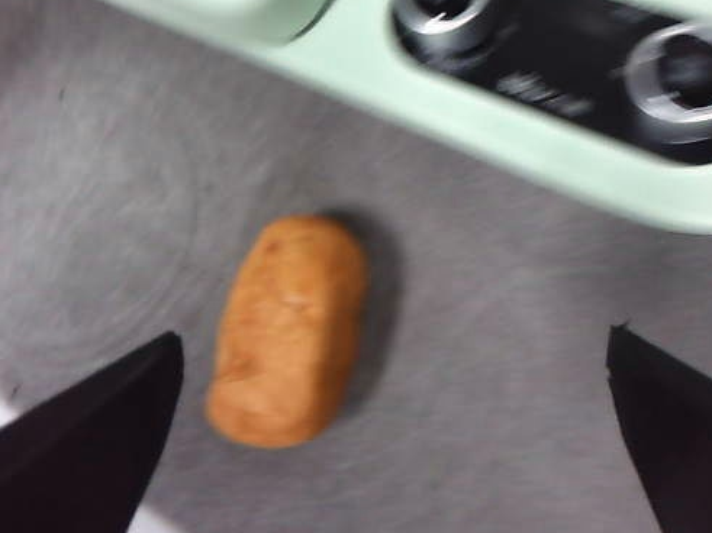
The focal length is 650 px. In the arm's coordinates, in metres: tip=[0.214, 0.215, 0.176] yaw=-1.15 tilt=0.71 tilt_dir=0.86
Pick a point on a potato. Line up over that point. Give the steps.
Potato: at (290, 320)
Going straight down, the gripper lands at: (526, 362)
Offset right in the picture ≈ -0.080 m
Offset up in the picture ≈ 0.014 m
Picture right, in the arm's axes = (cos(yaw), sin(yaw)) = (cos(-1.15), sin(-1.15)) = (0.408, -0.913)
Picture up, in the arm's axes = (-sin(yaw), cos(yaw)) = (0.913, 0.408)
Move = offset right · picture right + offset up · picture up = -0.080 · (0.408, -0.913) + 0.014 · (0.913, 0.408) = (-0.020, 0.079) m
Target = tip + move = (0.214, 0.215) + (-0.020, 0.079) = (0.194, 0.294) m
Length of the move = √((-0.020)² + 0.079²) = 0.081 m
Already lined up (within 0.02 m)? 0.081 ≥ 0.02, so no
